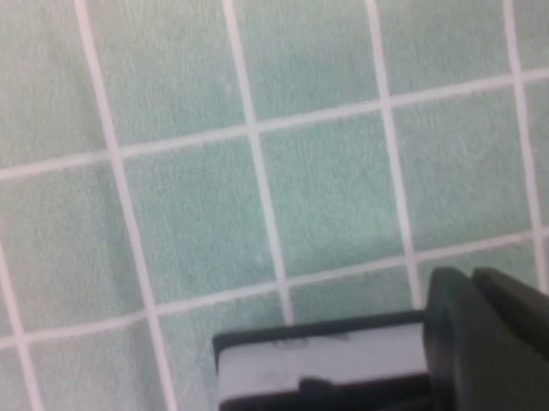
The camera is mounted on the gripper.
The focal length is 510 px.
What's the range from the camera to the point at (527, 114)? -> about 15.5 cm
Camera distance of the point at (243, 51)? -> about 14.7 cm
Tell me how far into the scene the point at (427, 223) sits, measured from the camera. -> about 15.6 cm
